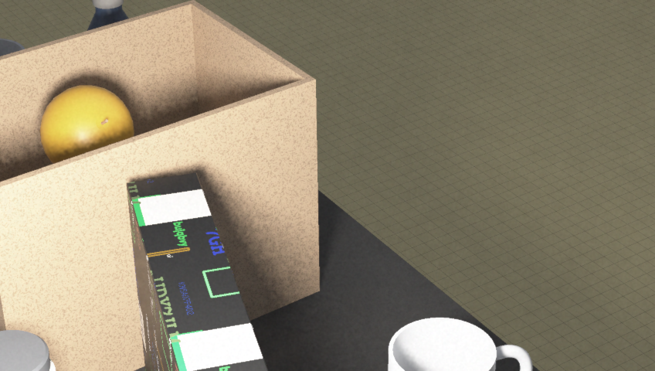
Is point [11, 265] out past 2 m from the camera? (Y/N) N
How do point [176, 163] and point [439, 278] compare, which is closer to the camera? point [176, 163]
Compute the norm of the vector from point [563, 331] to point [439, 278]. 0.25 m
